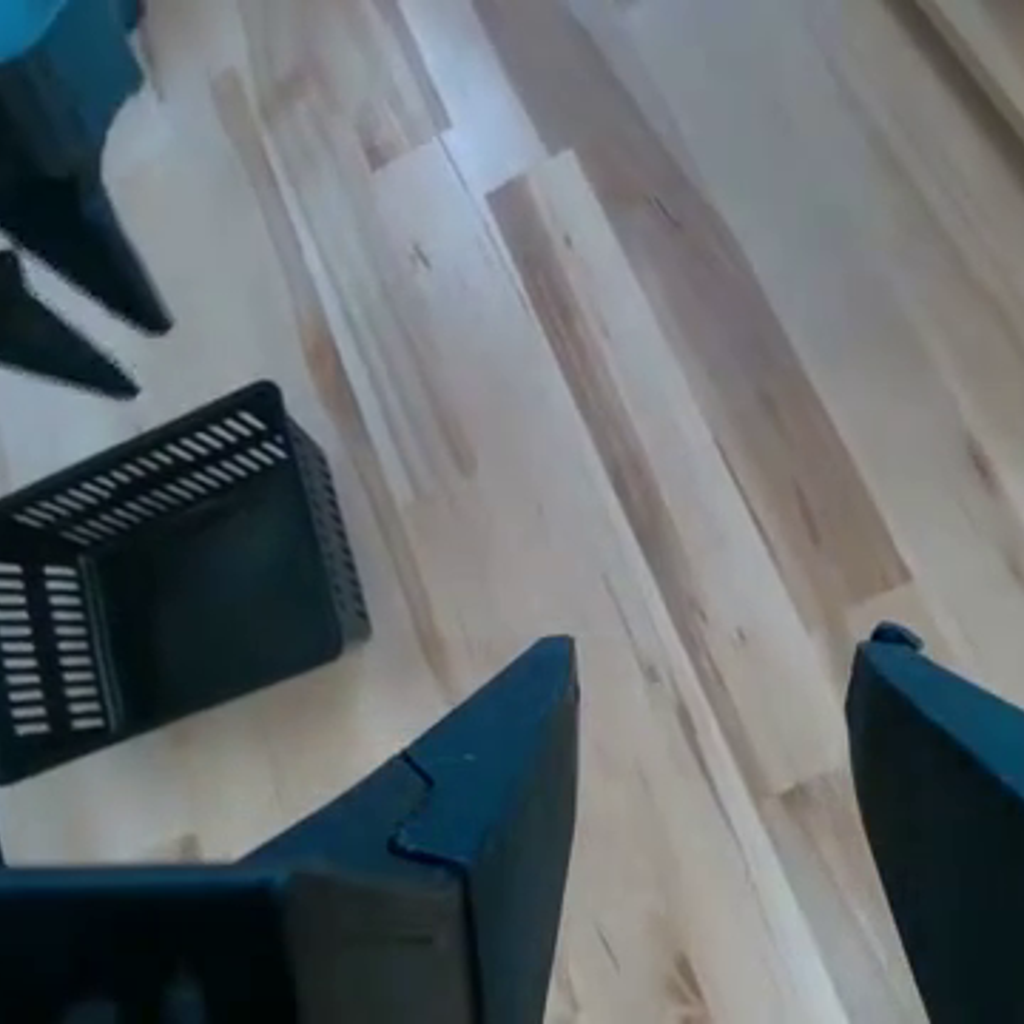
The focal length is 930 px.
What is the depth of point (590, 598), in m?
0.37
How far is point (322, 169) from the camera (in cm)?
43.6
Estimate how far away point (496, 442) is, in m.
0.39
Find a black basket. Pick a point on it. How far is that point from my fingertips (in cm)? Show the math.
Where the fingertips would meet: pixel (724, 670), depth ≈ 10.9 cm
Black basket: pixel (163, 587), depth ≈ 41.0 cm
Ahead = object depth - fingertip depth = 41.0 - 10.9 = 30.1 cm
Right of the fingertips ≈ -22.1 cm
Down from the fingertips ≈ 1.5 cm
Total distance = sqrt(ahead^2 + right^2 + down^2) = sqrt(30.1^2 + (-22.1)^2 + 1.5^2) = 37.4 cm
